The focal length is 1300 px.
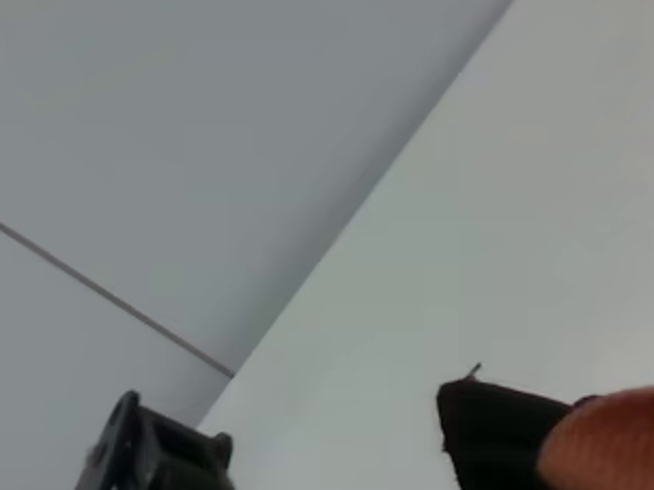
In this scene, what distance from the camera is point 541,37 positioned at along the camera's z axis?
707 mm

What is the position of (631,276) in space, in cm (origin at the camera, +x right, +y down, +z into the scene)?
(12.3, 1.3, 55.0)

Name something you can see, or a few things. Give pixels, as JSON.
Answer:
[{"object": "bag", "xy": [506, 454]}]

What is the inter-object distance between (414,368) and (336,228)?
16.0 cm

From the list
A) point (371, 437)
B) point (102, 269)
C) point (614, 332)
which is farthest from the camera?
point (102, 269)

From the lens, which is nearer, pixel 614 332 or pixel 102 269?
pixel 614 332

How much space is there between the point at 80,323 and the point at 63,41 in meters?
0.16

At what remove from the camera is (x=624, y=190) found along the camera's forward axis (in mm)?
583

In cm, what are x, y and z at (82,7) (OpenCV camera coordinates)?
(-12.9, -12.6, 67.8)

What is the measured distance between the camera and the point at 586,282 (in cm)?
56.9

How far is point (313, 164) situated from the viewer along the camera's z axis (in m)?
0.75

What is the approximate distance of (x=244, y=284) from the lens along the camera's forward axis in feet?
2.48

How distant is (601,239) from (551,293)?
0.03m

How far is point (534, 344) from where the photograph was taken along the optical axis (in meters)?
0.57

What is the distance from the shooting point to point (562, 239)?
0.60m

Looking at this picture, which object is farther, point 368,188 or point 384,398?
point 368,188

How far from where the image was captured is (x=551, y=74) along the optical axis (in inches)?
26.72

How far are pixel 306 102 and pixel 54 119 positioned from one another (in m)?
0.14
